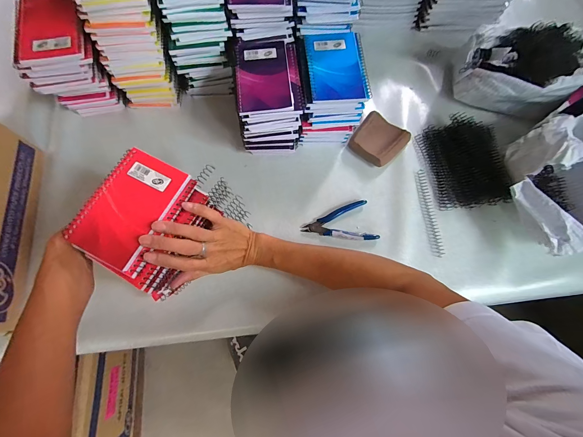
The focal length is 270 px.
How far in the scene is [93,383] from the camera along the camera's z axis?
0.766 m

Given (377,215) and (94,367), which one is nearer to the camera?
(377,215)

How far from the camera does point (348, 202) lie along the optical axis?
1.568ft

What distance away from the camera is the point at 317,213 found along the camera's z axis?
46.6 cm

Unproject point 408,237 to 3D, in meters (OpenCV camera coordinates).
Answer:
(0.201, 0.032, 0.458)

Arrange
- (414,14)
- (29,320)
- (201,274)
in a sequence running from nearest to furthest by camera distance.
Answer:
(29,320)
(201,274)
(414,14)

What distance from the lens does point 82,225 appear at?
0.301 meters

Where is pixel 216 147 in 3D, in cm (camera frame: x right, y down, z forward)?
(-13.9, -13.2, 49.8)

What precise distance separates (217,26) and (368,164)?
332mm

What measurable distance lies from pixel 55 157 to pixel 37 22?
0.206 metres

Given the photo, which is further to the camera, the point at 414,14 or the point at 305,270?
the point at 414,14

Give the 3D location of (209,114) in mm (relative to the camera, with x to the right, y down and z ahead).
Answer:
(-161, -205, 527)

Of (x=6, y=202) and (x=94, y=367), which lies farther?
(x=94, y=367)

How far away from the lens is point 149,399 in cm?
112.6

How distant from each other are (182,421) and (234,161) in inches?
48.93

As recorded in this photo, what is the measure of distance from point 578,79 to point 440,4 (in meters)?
0.282

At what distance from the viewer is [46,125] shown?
1.635 feet

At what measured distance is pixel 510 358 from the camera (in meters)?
0.218

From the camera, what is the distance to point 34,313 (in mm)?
268

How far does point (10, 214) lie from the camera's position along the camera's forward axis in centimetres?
40.5

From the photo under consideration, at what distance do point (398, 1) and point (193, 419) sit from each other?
1.600 meters

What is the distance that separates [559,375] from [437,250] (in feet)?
0.895

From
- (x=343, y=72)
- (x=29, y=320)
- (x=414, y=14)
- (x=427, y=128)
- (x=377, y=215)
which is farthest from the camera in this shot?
(x=414, y=14)
